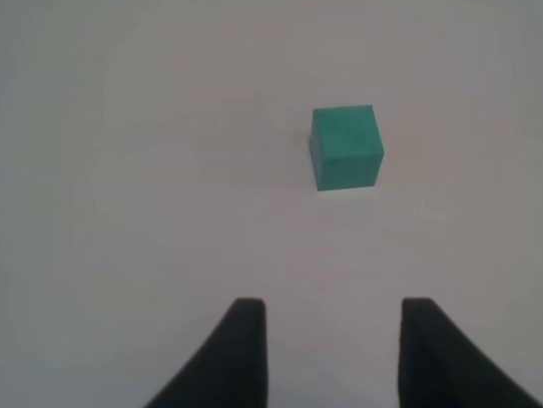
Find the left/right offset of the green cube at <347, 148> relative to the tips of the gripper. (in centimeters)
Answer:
right by 1.3 cm
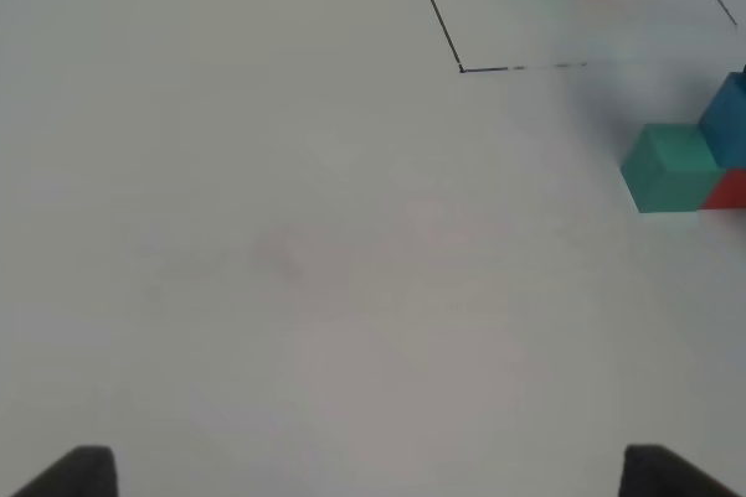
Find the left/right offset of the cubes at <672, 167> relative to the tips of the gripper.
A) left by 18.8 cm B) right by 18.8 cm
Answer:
B)
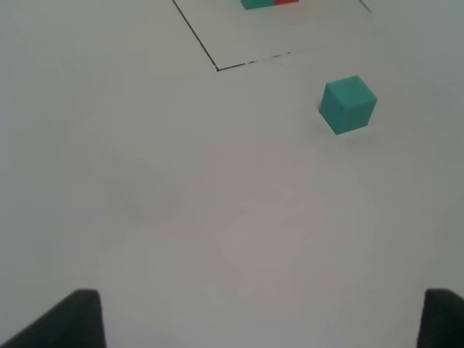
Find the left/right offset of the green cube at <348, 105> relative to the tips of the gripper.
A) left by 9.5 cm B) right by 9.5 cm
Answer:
B)
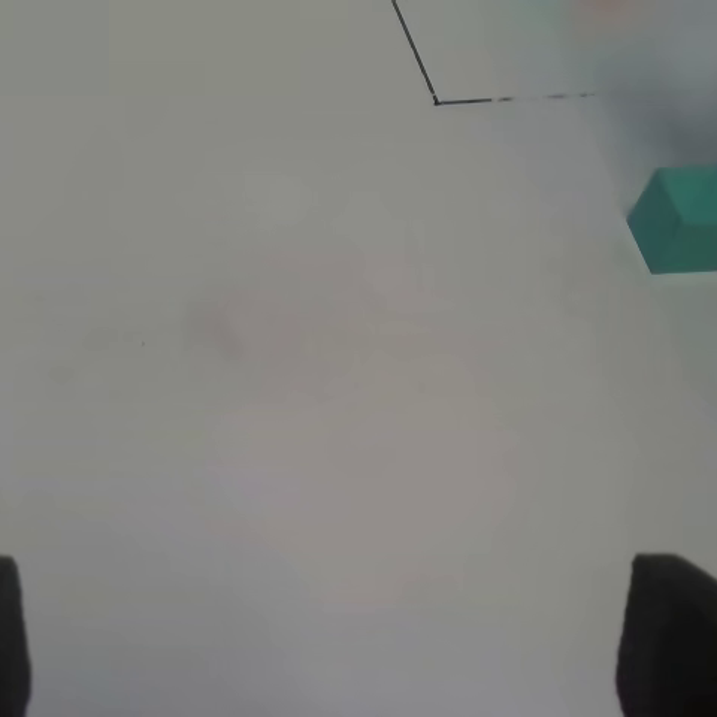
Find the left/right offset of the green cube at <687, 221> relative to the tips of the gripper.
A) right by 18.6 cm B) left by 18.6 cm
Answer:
A)
